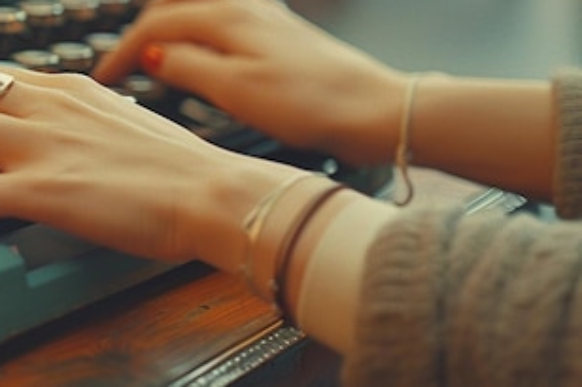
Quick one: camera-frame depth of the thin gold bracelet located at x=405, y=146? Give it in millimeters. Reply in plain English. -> Roughly 1025 millimeters from the viewpoint.
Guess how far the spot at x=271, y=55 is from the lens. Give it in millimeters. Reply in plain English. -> The depth is 1040 millimeters.
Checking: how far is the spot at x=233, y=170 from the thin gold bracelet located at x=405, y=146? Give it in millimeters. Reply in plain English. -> Looks like 190 millimeters.
